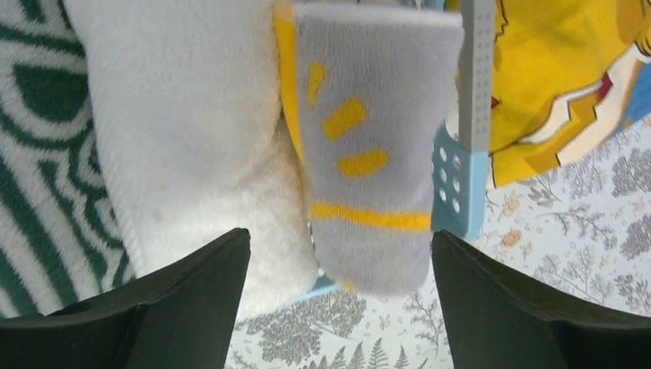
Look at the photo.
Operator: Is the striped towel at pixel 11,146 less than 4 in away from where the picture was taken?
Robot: No
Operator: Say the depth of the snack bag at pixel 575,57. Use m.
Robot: Roughly 0.226 m
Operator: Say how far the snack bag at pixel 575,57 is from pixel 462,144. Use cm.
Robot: Roughly 9.3 cm
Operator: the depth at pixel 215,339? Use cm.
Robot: Roughly 11.3 cm
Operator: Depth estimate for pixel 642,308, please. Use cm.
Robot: Roughly 47.1 cm
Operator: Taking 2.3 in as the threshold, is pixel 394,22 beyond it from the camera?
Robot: Yes
